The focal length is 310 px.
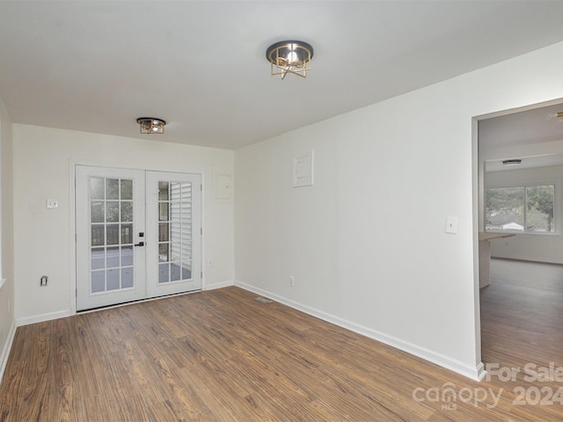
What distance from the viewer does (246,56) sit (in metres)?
2.09

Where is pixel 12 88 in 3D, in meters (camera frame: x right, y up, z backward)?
(-2.29, 1.05, -2.50)

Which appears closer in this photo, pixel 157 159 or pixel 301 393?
pixel 301 393

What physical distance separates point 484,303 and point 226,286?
381 cm

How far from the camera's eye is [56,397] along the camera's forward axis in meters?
2.10

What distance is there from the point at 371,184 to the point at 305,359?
5.85 feet

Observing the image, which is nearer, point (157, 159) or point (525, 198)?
point (157, 159)

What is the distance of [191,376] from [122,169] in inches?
119

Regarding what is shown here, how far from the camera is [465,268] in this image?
2.48m

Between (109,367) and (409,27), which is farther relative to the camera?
(109,367)

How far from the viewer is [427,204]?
272 centimetres

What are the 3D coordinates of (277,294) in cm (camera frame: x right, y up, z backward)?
(-7, -120, -438)

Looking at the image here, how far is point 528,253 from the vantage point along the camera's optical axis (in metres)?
8.08

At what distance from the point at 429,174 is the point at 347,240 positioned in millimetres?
1097

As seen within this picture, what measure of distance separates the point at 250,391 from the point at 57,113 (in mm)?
3307

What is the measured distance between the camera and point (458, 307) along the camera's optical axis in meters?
2.53

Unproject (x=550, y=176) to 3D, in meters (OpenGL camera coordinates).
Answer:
(6.58, 0.86, -7.76)

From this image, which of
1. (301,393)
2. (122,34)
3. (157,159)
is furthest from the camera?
(157,159)

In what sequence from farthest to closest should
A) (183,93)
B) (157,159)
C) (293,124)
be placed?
(157,159), (293,124), (183,93)

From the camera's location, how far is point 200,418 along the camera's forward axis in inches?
75.4

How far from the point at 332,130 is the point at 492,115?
60.8 inches

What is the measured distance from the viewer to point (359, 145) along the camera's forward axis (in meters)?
3.25

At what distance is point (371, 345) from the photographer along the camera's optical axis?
2.97 metres
